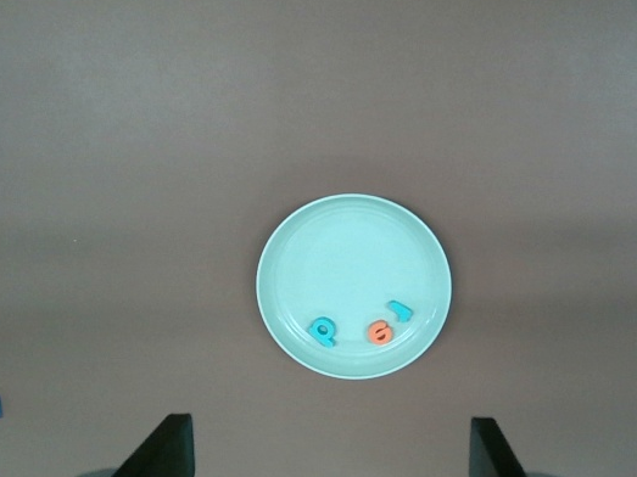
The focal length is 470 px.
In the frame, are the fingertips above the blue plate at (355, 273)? no
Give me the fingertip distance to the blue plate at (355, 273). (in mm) 334 millimetres
